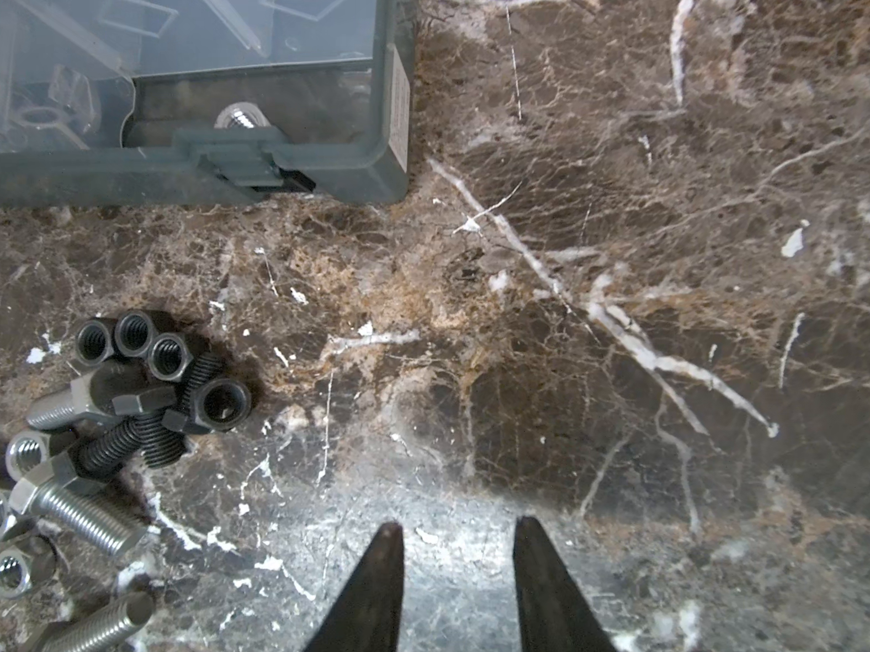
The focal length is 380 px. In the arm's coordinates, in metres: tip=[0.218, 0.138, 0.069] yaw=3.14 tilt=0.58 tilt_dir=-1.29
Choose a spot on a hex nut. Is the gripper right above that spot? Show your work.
Hex nut: pixel (24, 566)
Where the gripper would land: (483, 470)
Offset right in the picture ≈ -0.211 m
Offset up in the picture ≈ -0.045 m
Picture right, in the arm's axes = (cos(yaw), sin(yaw)) = (cos(3.14), sin(3.14)) = (-1.000, 0.002)
Picture up, in the arm's axes = (-sin(yaw), cos(yaw)) = (-0.002, -1.000)
Move = offset right × picture right + offset up × picture up = -0.211 × (-1.000, 0.002) + (-0.045) × (-0.002, -1.000) = (0.211, 0.045) m
New position = tip + move = (0.218, 0.138) + (0.211, 0.045) = (0.429, 0.183) m
Length of the move = √(0.211² + 0.045²) = 0.216 m
Lined up (within 0.02 m)? 0.216 ≥ 0.02, so no
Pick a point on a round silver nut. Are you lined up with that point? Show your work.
Round silver nut: pixel (223, 396)
Where the gripper would land: (483, 470)
Offset right in the picture ≈ -0.111 m
Offset up in the picture ≈ 0.028 m
Picture right, in the arm's axes = (cos(yaw), sin(yaw)) = (cos(3.14), sin(3.14)) = (-1.000, 0.002)
Picture up, in the arm's axes = (-sin(yaw), cos(yaw)) = (-0.002, -1.000)
Move = offset right × picture right + offset up × picture up = -0.111 × (-1.000, 0.002) + 0.028 × (-0.002, -1.000) = (0.111, -0.028) m
New position = tip + move = (0.218, 0.138) + (0.111, -0.028) = (0.329, 0.110) m
Length of the move = √(0.111² + (-0.028)²) = 0.114 m
Lined up (within 0.02 m)? 0.114 ≥ 0.02, so no
